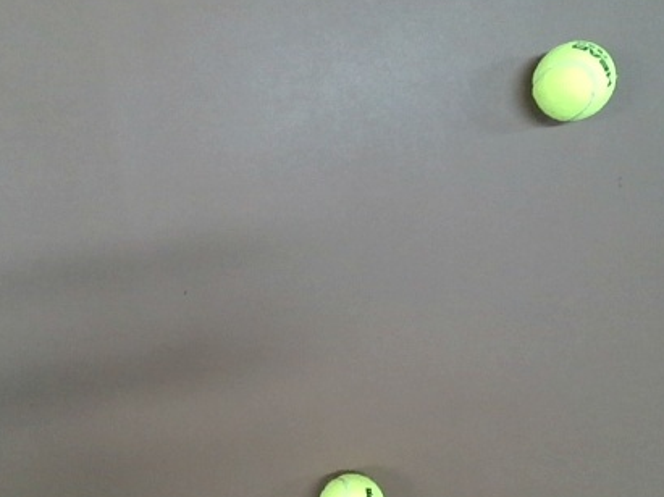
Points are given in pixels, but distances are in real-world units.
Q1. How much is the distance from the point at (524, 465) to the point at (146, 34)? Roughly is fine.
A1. 574 millimeters

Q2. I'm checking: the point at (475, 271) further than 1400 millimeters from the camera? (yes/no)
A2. No

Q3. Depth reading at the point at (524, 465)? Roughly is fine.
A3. 669 millimeters

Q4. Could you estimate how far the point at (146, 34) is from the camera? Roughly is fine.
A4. 564 millimeters

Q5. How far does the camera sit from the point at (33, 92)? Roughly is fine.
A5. 560 millimeters

